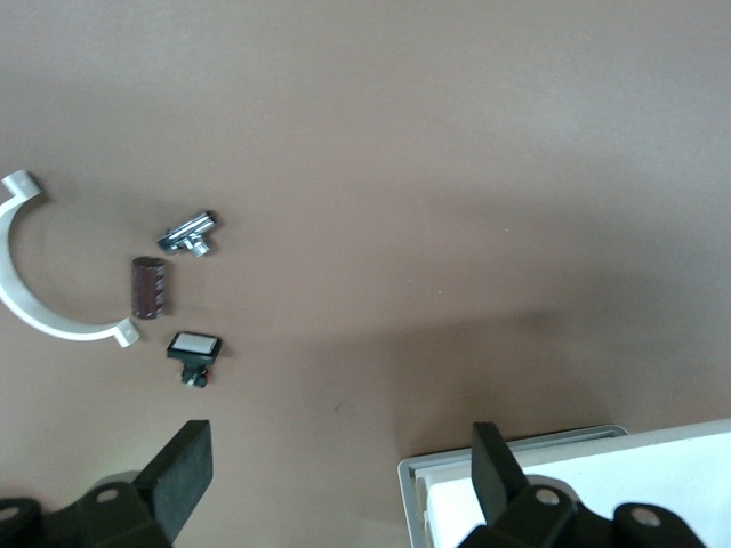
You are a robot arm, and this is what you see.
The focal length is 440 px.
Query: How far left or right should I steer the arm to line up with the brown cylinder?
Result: left by 21.1 centimetres
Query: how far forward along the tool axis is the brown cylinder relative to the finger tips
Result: 28.6 centimetres
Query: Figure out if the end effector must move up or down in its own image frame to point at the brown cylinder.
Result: up
